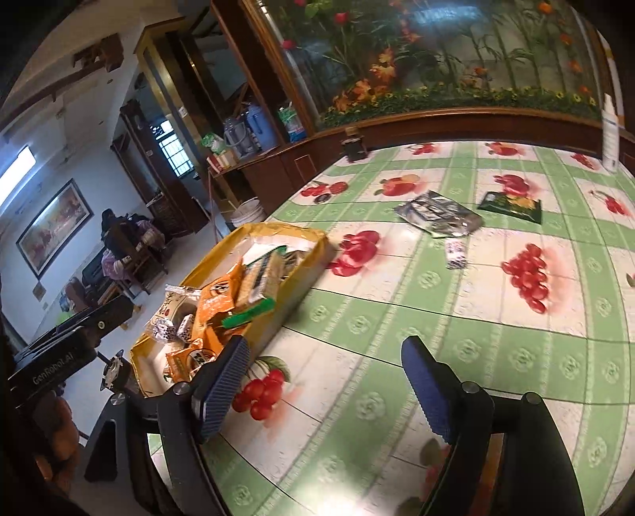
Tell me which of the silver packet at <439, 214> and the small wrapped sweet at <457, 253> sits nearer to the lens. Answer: The small wrapped sweet.
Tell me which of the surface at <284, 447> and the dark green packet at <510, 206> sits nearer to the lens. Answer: The surface at <284, 447>.
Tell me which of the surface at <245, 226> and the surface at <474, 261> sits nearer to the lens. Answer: The surface at <474, 261>.
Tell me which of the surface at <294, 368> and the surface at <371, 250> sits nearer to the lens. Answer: The surface at <294, 368>.
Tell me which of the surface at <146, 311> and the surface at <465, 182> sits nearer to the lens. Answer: The surface at <465, 182>.
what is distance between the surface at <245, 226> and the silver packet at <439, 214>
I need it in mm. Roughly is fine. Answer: 301 mm.
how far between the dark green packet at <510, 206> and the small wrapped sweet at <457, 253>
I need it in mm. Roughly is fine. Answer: 128 mm.
